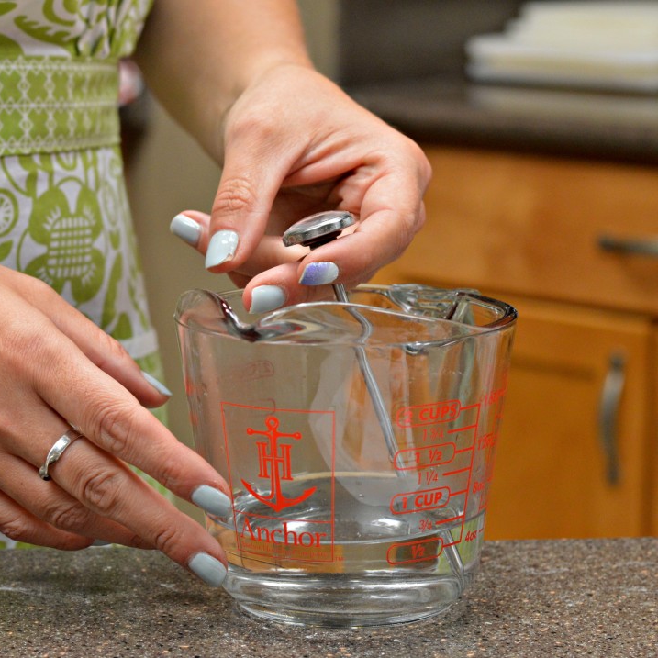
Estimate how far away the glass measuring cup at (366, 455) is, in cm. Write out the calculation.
Endpoints: (358, 286), (358, 627)
Actual size ~ 12.1 cm
Size in pixels = 627 - 286 = 341 px
Focal length ~ 2190 px
Depth = focal length * actual size / size in pixels = 2190 * 12.1 / 341 = 77.7 cm
